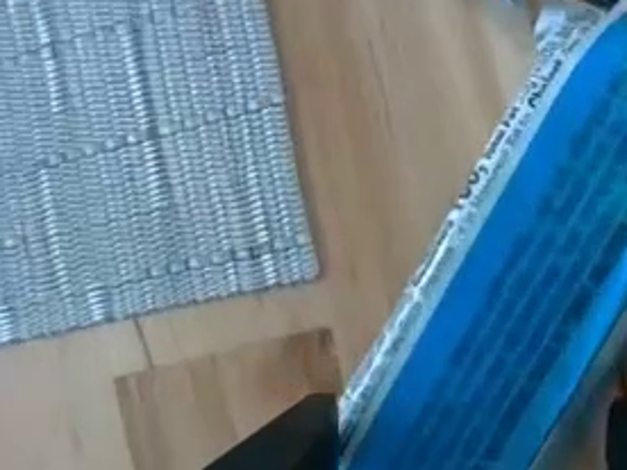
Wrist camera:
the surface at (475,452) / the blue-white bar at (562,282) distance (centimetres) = 2.9
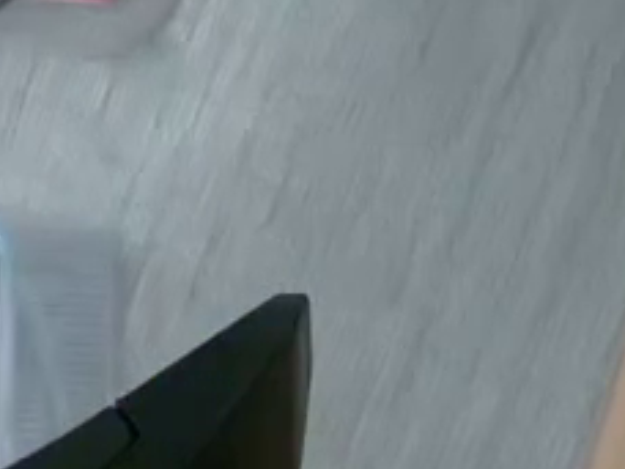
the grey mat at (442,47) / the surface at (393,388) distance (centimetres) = 11.5
